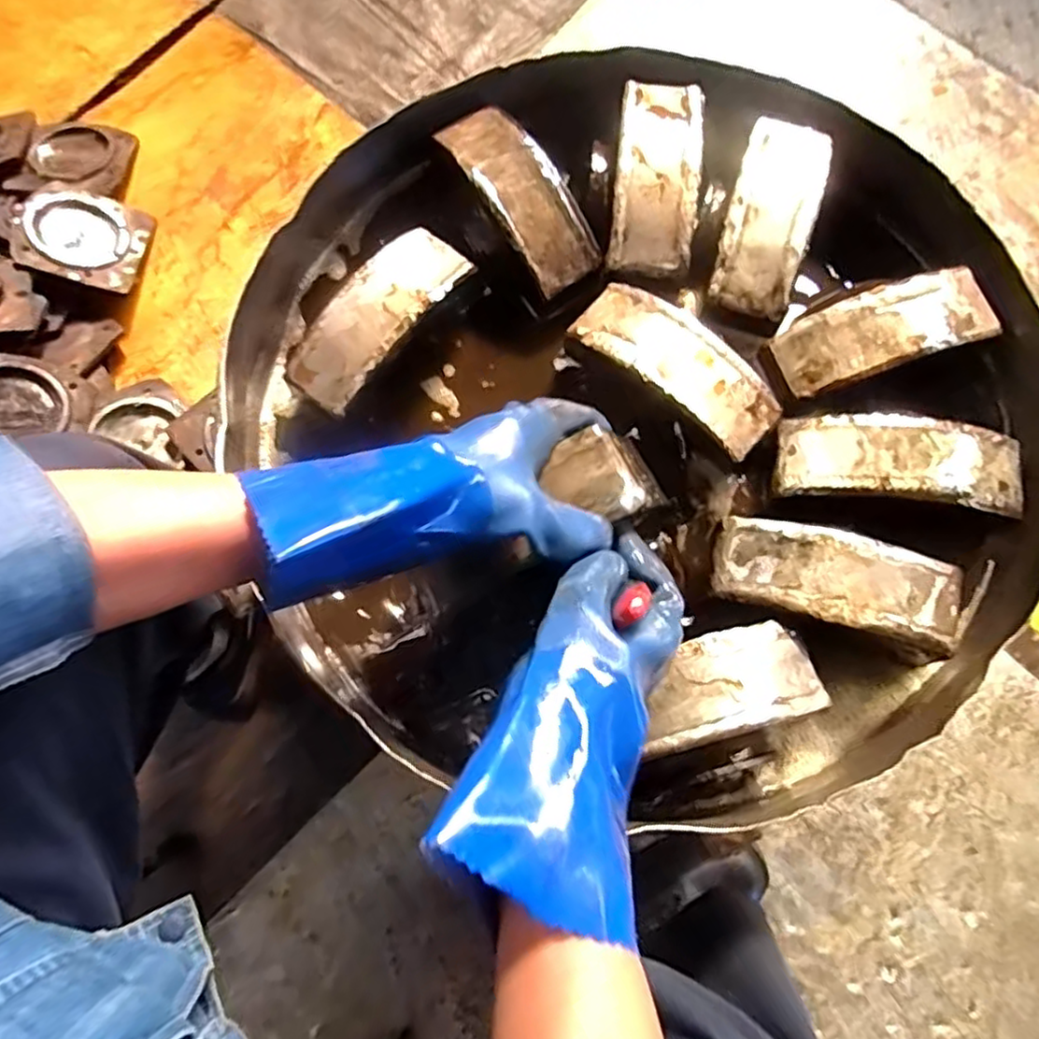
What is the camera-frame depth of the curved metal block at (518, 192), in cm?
52.7
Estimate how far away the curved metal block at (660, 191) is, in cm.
52.8
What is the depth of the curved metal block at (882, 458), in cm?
46.7
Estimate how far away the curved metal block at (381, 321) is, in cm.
50.0
